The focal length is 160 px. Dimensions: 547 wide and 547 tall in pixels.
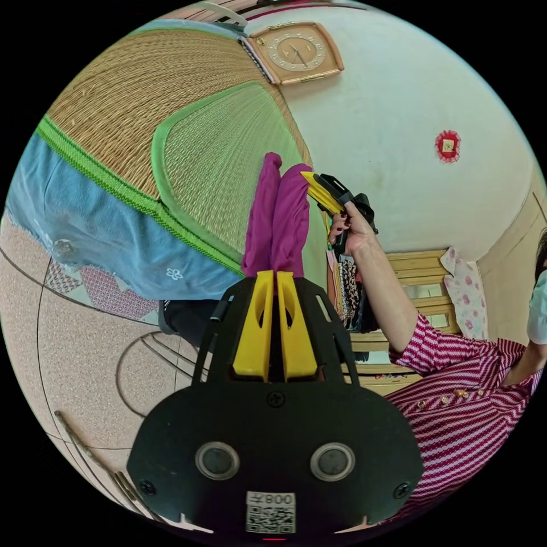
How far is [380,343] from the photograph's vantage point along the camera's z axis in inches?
66.01

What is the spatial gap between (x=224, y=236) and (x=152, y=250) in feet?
0.305

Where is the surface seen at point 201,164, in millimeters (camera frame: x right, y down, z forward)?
(-99, -151, 167)

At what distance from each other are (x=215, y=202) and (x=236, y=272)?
0.101m

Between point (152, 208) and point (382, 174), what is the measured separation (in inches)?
60.82

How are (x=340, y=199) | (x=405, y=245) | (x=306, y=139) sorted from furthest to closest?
1. (x=405, y=245)
2. (x=306, y=139)
3. (x=340, y=199)

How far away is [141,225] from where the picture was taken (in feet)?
0.377

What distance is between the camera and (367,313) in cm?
138.8

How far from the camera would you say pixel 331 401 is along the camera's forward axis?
4.5 cm

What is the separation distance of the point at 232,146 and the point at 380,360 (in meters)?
2.350

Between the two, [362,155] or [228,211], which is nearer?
[228,211]

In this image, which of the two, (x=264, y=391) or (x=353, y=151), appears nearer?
(x=264, y=391)

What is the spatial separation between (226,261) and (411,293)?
2414 millimetres

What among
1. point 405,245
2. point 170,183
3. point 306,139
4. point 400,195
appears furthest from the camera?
point 405,245

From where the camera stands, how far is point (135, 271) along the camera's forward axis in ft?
0.596

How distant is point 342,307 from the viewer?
103.3 cm

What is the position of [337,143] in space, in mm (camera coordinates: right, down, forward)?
(440, -963, 852)

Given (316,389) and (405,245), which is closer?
(316,389)

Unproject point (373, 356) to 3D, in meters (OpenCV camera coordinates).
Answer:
(1.261, 1.008, 1.685)

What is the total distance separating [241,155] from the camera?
0.853ft

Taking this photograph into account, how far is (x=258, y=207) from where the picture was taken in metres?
0.263

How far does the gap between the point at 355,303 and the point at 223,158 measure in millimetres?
1082

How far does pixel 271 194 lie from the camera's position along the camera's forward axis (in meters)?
0.288
